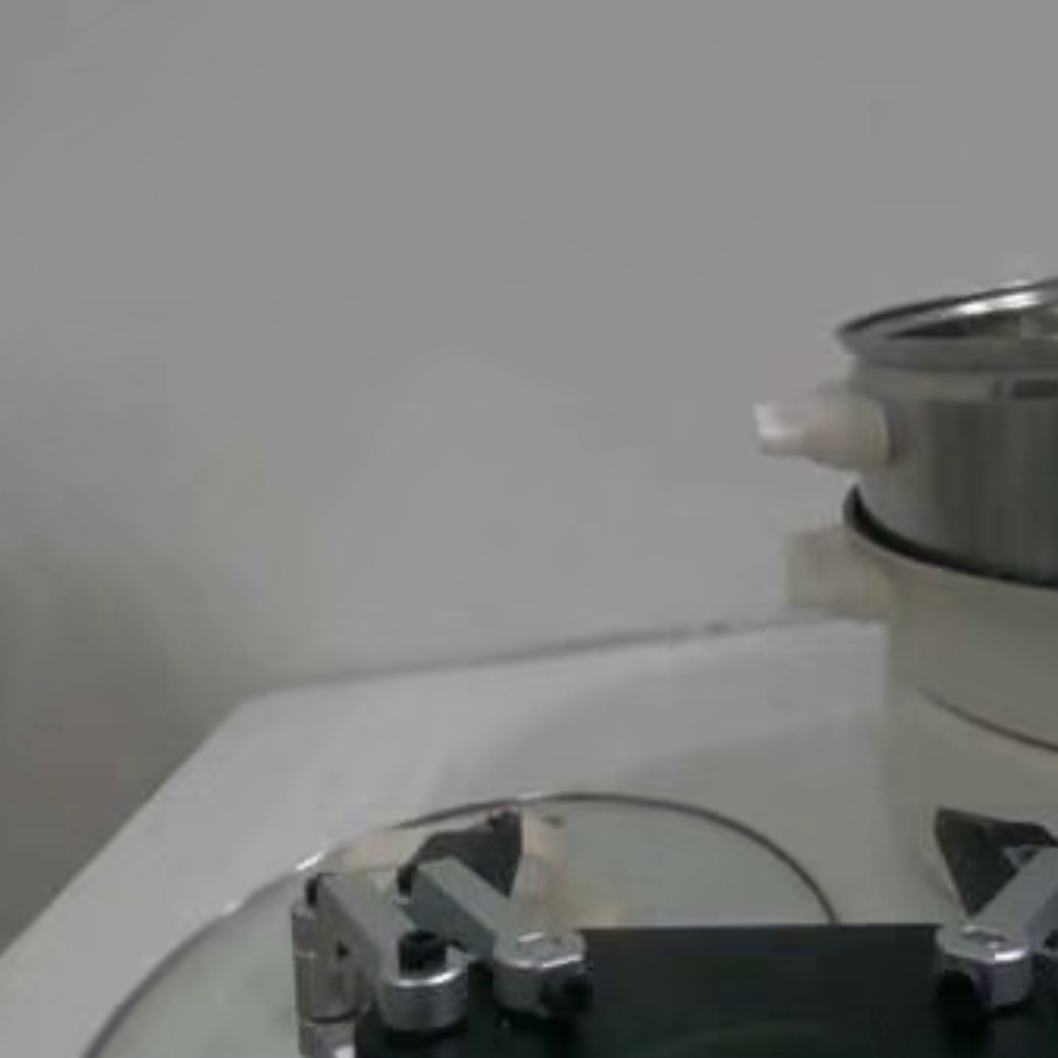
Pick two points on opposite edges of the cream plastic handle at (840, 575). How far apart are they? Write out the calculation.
Real span: about 3.5 cm
Edges: (833, 614), (850, 531)
Span in the image = sqrt((850 - 833)^2 + (614 - 531)^2) = 85 px
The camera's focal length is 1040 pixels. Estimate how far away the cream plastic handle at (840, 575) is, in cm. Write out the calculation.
Depth = focal length * real span / span in the image = 1040 * 3.5 / 85 = 42.8 cm
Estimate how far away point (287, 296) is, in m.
0.661
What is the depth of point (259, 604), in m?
0.724
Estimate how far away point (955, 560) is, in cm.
34.2
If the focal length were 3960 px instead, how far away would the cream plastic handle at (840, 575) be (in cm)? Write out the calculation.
Depth = focal length * real span / span in the image = 3960 * 3.5 / 85 = 163.1 cm
